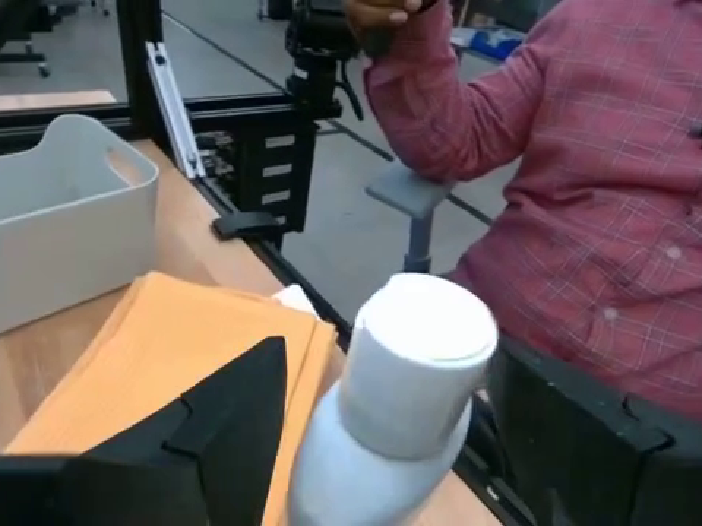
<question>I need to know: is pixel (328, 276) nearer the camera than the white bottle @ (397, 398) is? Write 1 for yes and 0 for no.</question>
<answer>0</answer>
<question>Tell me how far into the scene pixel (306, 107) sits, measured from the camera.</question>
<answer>Around 65.8 centimeters</answer>
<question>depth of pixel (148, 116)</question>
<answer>Around 53.5 centimeters</answer>
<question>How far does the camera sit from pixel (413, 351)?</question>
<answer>Around 7.9 centimeters</answer>
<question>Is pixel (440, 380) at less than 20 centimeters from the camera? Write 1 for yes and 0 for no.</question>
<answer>1</answer>
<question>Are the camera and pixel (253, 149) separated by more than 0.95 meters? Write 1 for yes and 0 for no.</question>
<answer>0</answer>
